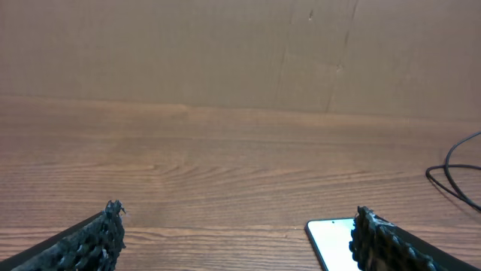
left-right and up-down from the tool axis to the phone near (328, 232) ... Right by 4.2 in, then down by 6.5 in.
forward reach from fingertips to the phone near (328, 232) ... 5.7 in.
